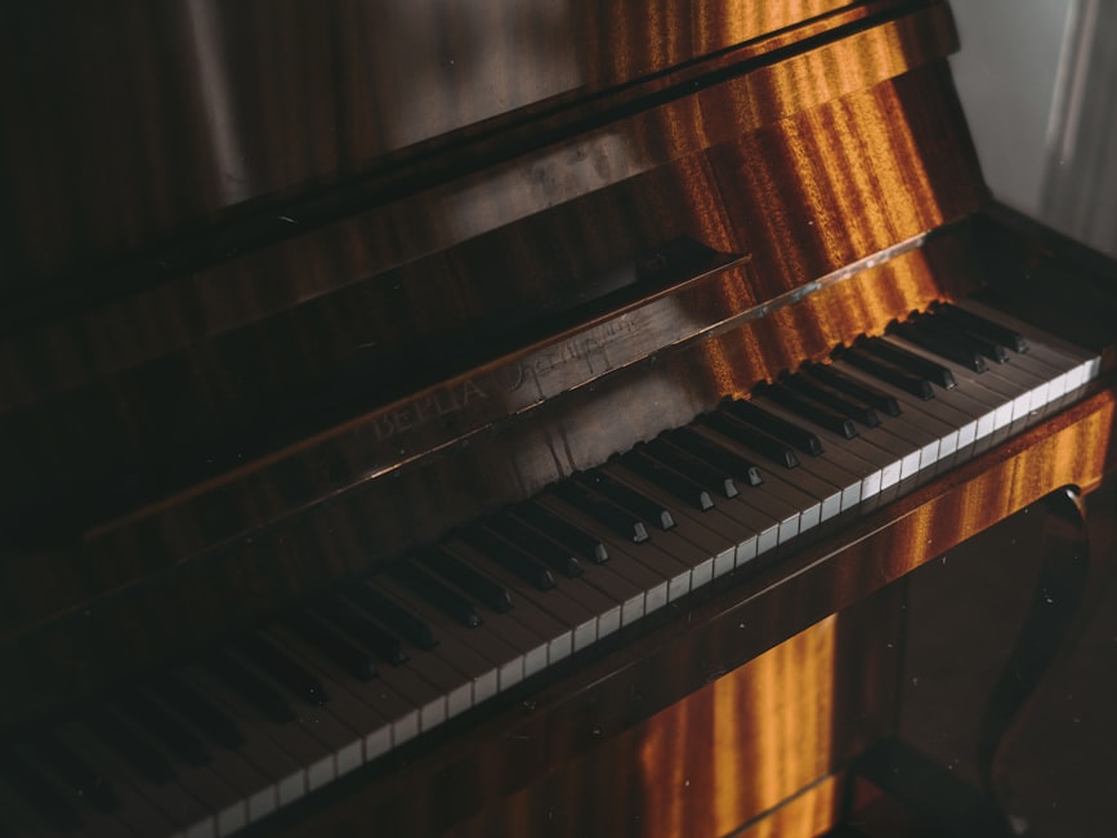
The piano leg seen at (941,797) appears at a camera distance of 2.48 meters.
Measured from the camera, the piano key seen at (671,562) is 1.82 meters away.
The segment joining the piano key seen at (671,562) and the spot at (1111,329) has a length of 0.52 meters.
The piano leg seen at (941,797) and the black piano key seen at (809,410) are 0.64 meters apart.
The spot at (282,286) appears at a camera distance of 1.76 meters.
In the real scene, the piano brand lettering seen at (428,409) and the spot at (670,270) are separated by 0.26 meters, point to point.
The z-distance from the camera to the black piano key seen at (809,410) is 2.00 meters.
